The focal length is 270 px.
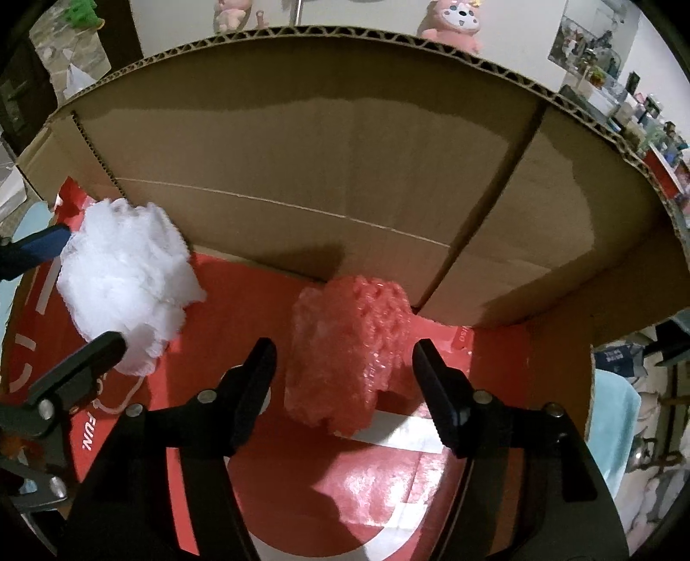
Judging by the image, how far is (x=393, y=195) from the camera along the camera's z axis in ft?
0.290

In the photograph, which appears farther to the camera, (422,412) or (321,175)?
(422,412)

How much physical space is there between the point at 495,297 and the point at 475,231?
0.048 meters

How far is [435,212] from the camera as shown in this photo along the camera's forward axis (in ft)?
0.291

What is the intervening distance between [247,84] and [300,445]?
0.528ft

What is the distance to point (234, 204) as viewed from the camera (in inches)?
4.79

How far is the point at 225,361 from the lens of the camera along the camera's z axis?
0.451 ft

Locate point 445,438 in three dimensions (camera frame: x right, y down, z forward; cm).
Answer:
(3.5, 5.6, 7.4)

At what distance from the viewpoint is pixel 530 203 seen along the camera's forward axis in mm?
68

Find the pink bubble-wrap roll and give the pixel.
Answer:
(349, 345)

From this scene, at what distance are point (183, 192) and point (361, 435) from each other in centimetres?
16.5

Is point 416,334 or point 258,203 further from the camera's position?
point 416,334

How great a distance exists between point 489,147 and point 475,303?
0.089 metres

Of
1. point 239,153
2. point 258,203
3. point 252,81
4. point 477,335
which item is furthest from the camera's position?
point 477,335

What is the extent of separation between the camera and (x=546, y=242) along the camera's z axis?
0.077 metres

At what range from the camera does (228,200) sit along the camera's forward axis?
0.119 meters

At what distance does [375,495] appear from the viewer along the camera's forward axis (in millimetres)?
109

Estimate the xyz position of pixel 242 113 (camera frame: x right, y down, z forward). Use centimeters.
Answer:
(-3.4, -5.4, 7.3)

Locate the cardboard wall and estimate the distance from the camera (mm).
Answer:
(302,151), 83 mm
